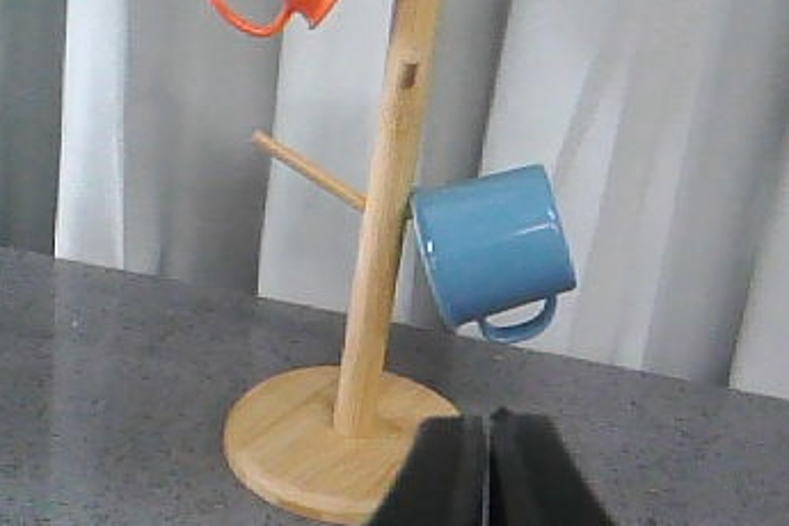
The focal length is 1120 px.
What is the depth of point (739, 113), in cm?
68.9
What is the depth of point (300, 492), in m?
0.542
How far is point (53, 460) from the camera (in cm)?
54.9
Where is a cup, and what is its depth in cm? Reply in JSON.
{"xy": [492, 238], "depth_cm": 53.4}
